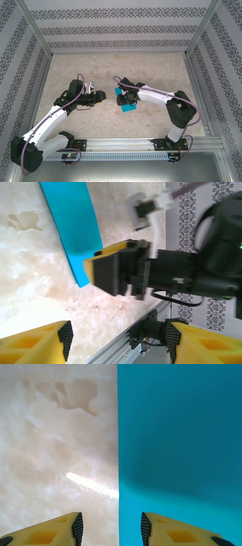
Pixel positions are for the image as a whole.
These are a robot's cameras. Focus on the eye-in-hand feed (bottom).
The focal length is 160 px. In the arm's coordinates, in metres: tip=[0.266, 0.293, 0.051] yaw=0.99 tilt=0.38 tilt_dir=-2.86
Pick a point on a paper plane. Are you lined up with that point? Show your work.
Paper plane: pixel (176, 441)
Where the gripper would land: (127, 490)
Offset right in the image ≈ 0.036 m
Offset up in the image ≈ 0.042 m
Image right, in the arm's axes = (cos(yaw), sin(yaw)) = (cos(0.99), sin(0.99)) = (0.549, 0.836)
Image up, in the arm's axes = (-sin(yaw), cos(yaw)) = (-0.836, 0.549)
Move = offset right × image right + offset up × image up = 0.036 × (0.549, 0.836) + 0.042 × (-0.836, 0.549) = (-0.015, 0.053) m
New position = tip + move = (0.266, 0.293) + (-0.015, 0.053) = (0.251, 0.346) m
Length of the move = √((-0.015)² + 0.053²) = 0.055 m
Lined up (within 0.02 m)? 0.055 ≥ 0.02, so no
